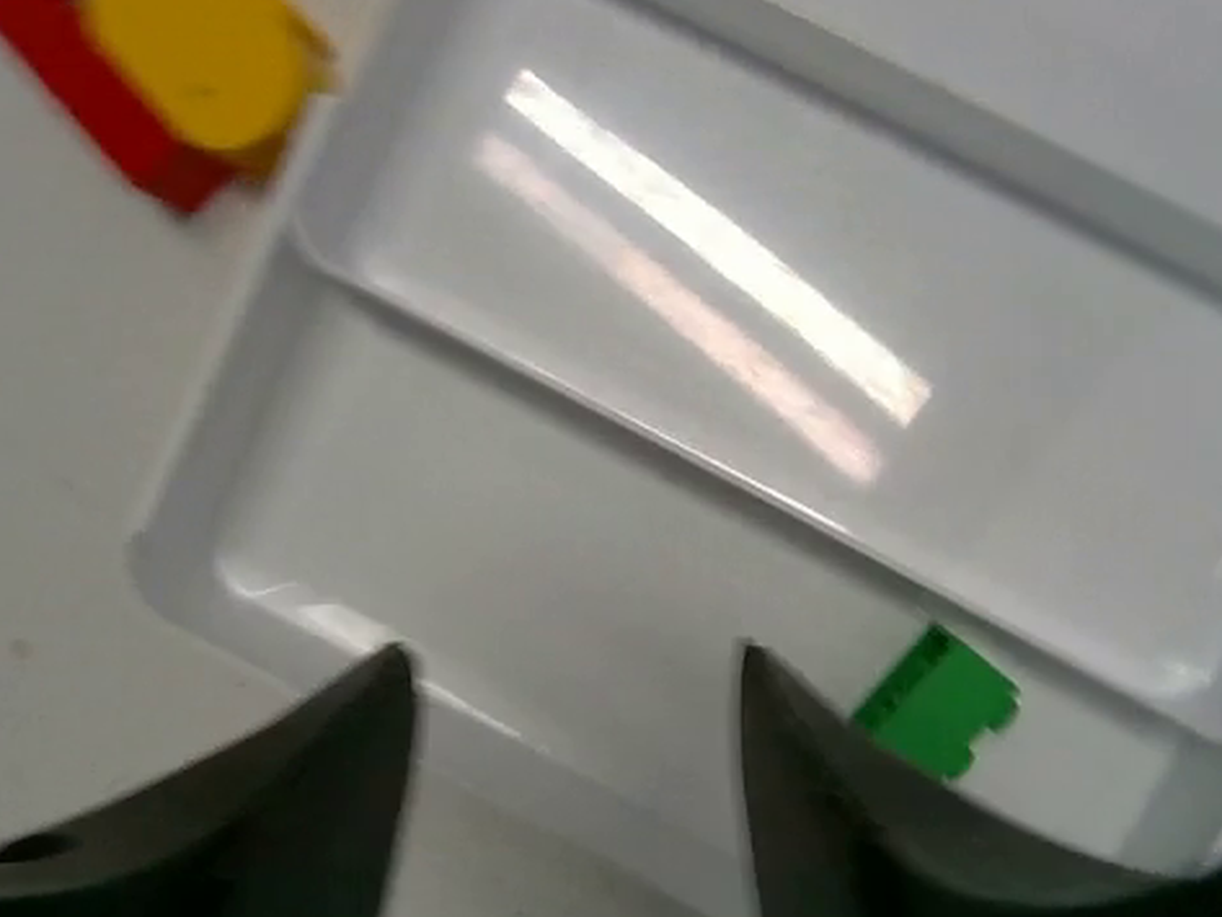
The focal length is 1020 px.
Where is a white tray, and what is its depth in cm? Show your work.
Location: (636, 360)
Edges: (599, 847), (967, 104)
Size in pixels = sqrt((967 - 599)^2 + (847 - 104)^2) = 829 px
True size ≈ 22.6 cm
Depth = focal length * true size / size in pixels = 1020 * 22.6 / 829 = 27.8 cm
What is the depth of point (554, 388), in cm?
27.8
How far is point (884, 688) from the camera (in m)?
0.26
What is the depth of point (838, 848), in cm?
8.8
